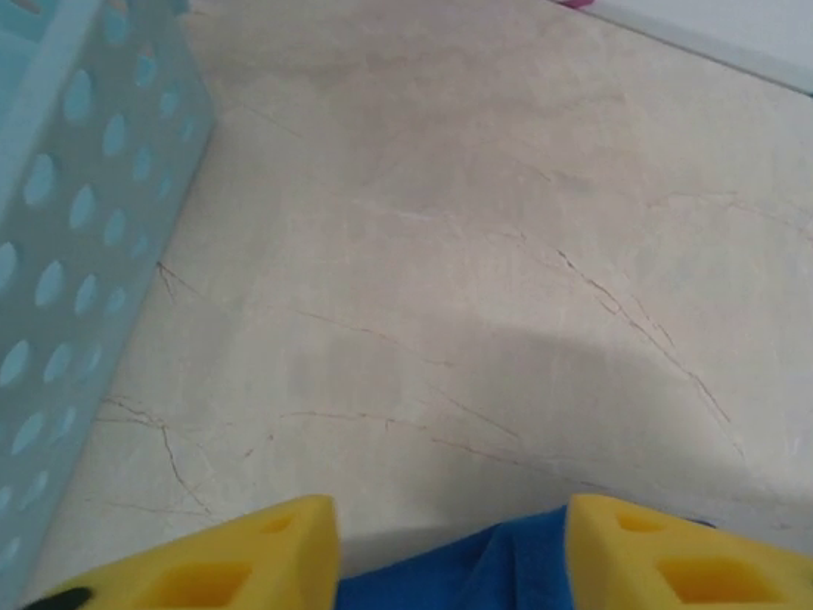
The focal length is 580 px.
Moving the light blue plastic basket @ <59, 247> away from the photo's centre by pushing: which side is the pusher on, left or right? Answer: right
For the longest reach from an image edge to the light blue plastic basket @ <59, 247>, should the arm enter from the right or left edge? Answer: right
